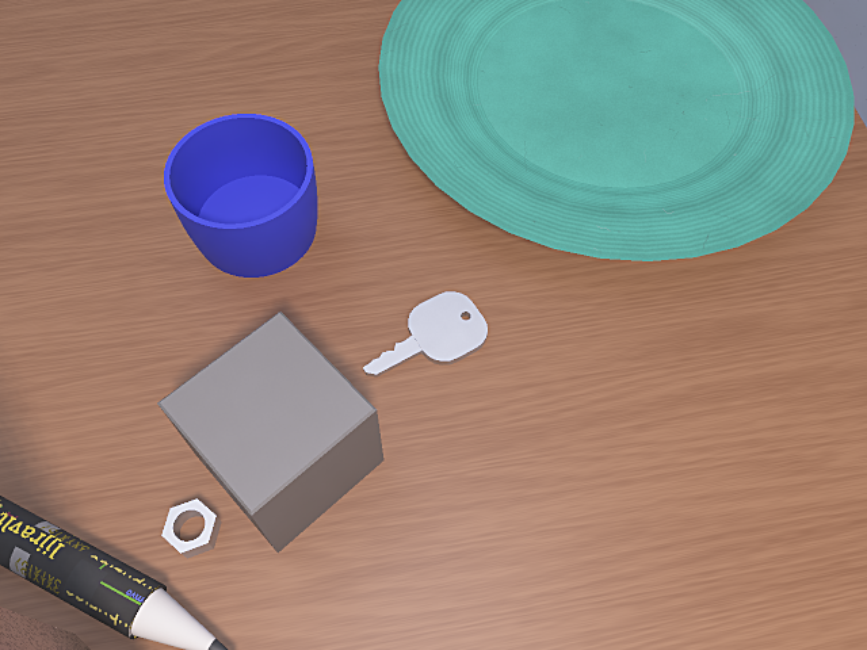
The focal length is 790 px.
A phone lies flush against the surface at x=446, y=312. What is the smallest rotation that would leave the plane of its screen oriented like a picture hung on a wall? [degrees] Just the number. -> 90
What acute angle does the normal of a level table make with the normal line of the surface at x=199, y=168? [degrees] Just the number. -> 86
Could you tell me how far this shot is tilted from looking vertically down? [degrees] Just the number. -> 29
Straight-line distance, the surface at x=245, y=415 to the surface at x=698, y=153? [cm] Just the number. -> 23.1
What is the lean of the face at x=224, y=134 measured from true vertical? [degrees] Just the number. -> 1
